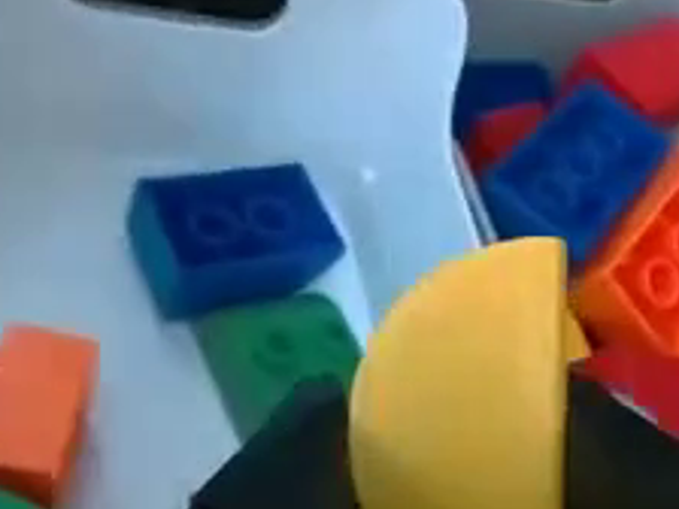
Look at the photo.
### If a tracker's offset is estimated x minus true x (rightward positive), and it put the estimate on the yellow rounded plastic block at (459, 374) when the truth was the blue block at (231, 234), is the offset negative or positive?
1) positive
2) negative
1)

### For someone behind the camera facing the same way, is the yellow rounded plastic block at (459, 374) on their left-hand side?
1) yes
2) no
2)

### Which of the yellow rounded plastic block at (459, 374) or the blue block at (231, 234) could the wrist camera touch with a shorter straight move?
1) the yellow rounded plastic block
2) the blue block
1)

### If a portrait-mode effect kept the foreground crisp and blurred the background, which of the blue block at (231, 234) or the yellow rounded plastic block at (459, 374) would end up sharper?
1) the blue block
2) the yellow rounded plastic block
2)

